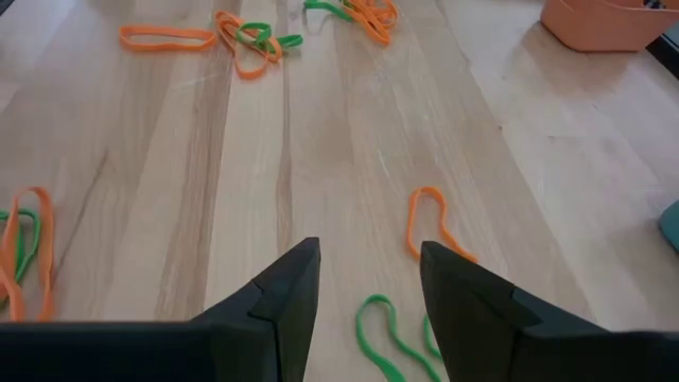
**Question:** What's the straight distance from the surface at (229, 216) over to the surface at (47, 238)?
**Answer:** Somewhere around 9.3 centimeters.

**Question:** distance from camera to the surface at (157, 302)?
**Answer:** 17.3 centimeters.

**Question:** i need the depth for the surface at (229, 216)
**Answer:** About 20.9 centimeters.

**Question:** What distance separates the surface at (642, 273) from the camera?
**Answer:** Looks like 24.0 centimeters.

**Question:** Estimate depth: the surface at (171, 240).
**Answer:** 19.4 centimeters or so.

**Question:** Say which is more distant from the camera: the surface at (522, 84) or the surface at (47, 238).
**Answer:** The surface at (522, 84) is more distant.

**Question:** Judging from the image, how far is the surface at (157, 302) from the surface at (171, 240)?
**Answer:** approx 3.6 centimeters

